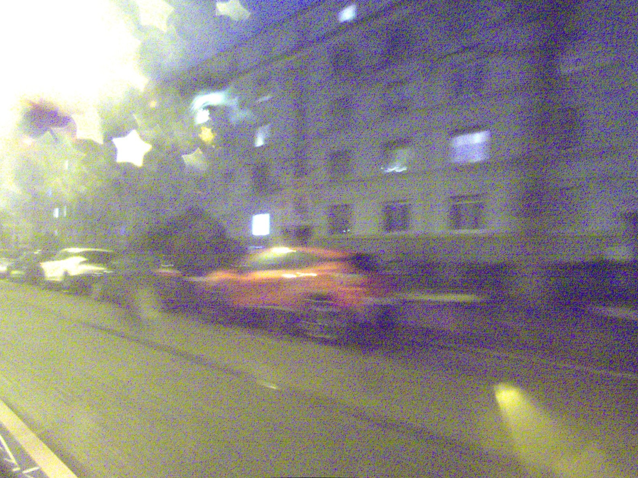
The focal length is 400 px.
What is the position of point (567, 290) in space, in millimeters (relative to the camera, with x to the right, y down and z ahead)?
(5699, 1145, 9199)

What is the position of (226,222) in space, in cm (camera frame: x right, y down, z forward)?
(-688, -120, 2960)

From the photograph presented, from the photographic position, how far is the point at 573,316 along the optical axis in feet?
27.5

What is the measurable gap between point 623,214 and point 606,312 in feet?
25.7

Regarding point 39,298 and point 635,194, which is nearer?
point 39,298

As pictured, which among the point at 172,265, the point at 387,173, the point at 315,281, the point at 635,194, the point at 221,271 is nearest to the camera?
the point at 315,281

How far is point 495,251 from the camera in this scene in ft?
55.7

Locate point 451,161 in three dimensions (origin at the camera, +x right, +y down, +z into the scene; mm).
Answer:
(6166, -3489, 18568)

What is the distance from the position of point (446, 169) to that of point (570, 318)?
11403 mm

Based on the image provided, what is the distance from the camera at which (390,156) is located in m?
21.2

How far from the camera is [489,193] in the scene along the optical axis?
17.2 metres

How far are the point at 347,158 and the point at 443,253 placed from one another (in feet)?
25.0

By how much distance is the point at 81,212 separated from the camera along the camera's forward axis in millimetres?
47949

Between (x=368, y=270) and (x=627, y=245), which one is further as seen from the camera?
(x=627, y=245)

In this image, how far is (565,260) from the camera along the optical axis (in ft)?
30.9

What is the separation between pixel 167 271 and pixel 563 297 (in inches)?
363

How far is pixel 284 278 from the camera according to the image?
702cm

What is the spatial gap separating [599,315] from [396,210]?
493 inches

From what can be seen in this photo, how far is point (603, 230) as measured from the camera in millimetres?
14600

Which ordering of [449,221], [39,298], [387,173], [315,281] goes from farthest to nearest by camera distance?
[387,173] → [449,221] → [39,298] → [315,281]

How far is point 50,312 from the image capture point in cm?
902

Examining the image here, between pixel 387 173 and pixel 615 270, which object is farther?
pixel 387 173

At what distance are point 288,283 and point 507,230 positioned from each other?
12945 mm
